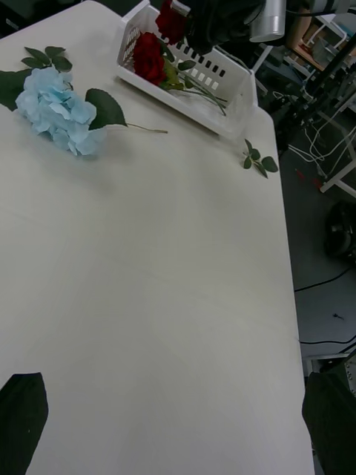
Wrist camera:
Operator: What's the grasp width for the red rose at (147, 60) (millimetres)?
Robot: 75mm
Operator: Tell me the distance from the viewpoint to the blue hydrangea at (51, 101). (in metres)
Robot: 0.442m
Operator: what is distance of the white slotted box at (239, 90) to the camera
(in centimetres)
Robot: 87.9cm
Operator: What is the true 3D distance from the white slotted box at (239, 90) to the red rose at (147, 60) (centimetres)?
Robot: 31.9cm
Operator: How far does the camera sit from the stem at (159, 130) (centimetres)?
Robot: 66.5cm
